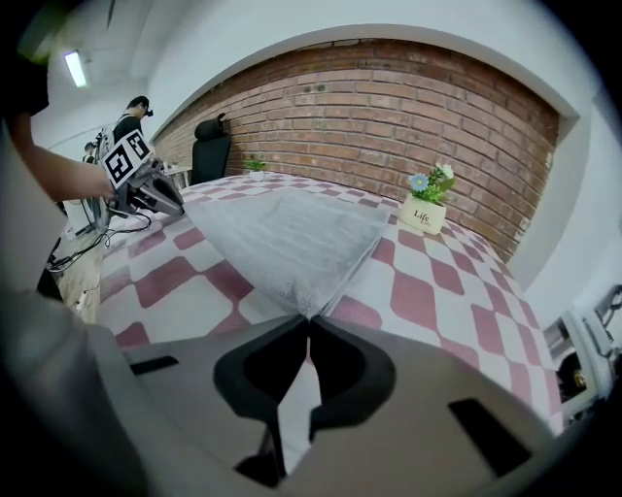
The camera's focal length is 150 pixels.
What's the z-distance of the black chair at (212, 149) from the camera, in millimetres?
810 mm.
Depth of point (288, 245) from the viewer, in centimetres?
Estimated at 21.0 cm.
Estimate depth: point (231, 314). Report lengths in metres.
About 0.126 m.
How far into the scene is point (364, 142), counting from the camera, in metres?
Its depth is about 0.521 m.
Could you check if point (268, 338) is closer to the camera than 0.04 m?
Nope.
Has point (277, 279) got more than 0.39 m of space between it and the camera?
Nope.
